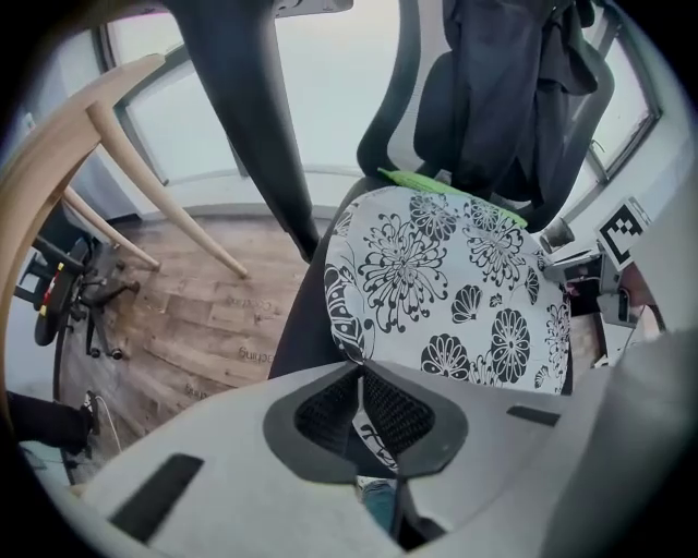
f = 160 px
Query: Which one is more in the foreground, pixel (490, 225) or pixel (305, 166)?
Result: pixel (490, 225)
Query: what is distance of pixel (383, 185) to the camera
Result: ~293 mm
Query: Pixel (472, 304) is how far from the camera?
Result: ~177 mm
